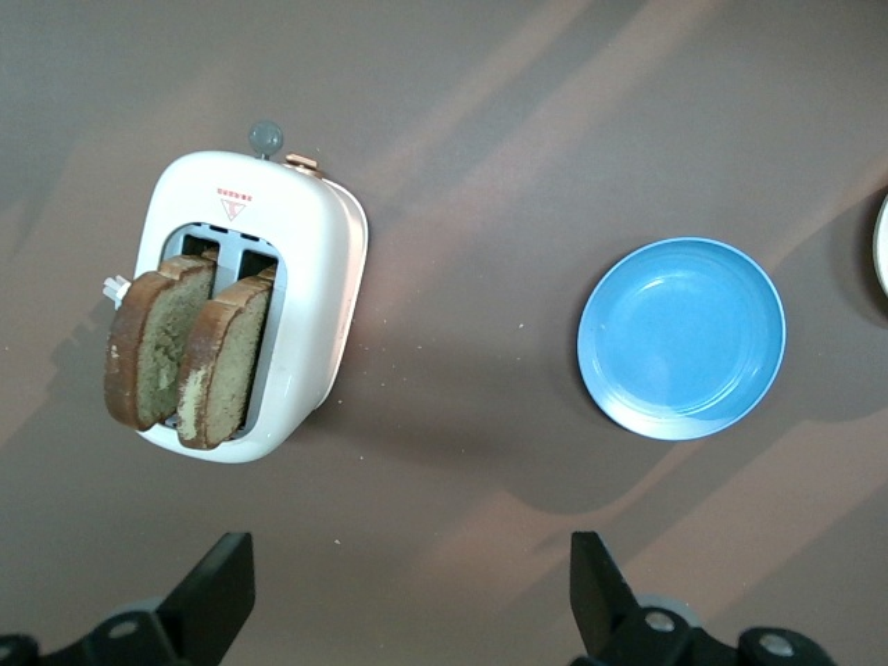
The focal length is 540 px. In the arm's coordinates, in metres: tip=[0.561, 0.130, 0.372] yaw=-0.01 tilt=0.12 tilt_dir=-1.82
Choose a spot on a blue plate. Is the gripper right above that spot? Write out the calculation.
Blue plate: at (683, 325)
Spot straight below the gripper: (449, 323)
Offset right in the picture ≈ 0.233 m
Offset up in the picture ≈ -0.005 m
Picture right, in the arm's axes = (cos(yaw), sin(yaw)) = (cos(-0.01), sin(-0.01)) = (1.000, -0.010)
Picture up, in the arm's axes = (-sin(yaw), cos(yaw)) = (0.010, 1.000)
Move = offset right * picture right + offset up * picture up = 0.233 * (1.000, -0.010) + (-0.005) * (0.010, 1.000) = (0.233, -0.007) m
New position = tip + move = (0.561, 0.130) + (0.233, -0.007) = (0.794, 0.123) m
Length of the move = sqrt(0.233^2 + (-0.007)^2) = 0.233 m
Lined up (within 0.02 m)? 0.233 >= 0.02, so no
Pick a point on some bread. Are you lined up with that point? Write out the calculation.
Bread: at (164, 299)
Spot straight below the gripper: (449, 323)
Offset right in the picture ≈ -0.165 m
Offset up in the picture ≈ 0.055 m
Picture right, in the arm's axes = (cos(yaw), sin(yaw)) = (cos(-0.01), sin(-0.01)) = (1.000, -0.010)
Picture up, in the arm's axes = (-sin(yaw), cos(yaw)) = (0.010, 1.000)
Move = offset right * picture right + offset up * picture up = -0.165 * (1.000, -0.010) + 0.055 * (0.010, 1.000) = (-0.164, 0.057) m
New position = tip + move = (0.561, 0.130) + (-0.164, 0.057) = (0.397, 0.187) m
Length of the move = sqrt((-0.164)^2 + 0.057^2) = 0.174 m
Lined up (within 0.02 m)? 0.174 >= 0.02, so no
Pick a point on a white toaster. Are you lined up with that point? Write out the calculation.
White toaster: at (267, 211)
Spot straight below the gripper: (449, 323)
Offset right in the picture ≈ -0.117 m
Offset up in the picture ≈ 0.107 m
Picture right, in the arm's axes = (cos(yaw), sin(yaw)) = (cos(-0.01), sin(-0.01)) = (1.000, -0.010)
Picture up, in the arm's axes = (-sin(yaw), cos(yaw)) = (0.010, 1.000)
Move = offset right * picture right + offset up * picture up = -0.117 * (1.000, -0.010) + 0.107 * (0.010, 1.000) = (-0.116, 0.108) m
New position = tip + move = (0.561, 0.130) + (-0.116, 0.108) = (0.445, 0.238) m
Length of the move = sqrt((-0.116)^2 + 0.108^2) = 0.158 m
Lined up (within 0.02 m)? 0.158 >= 0.02, so no
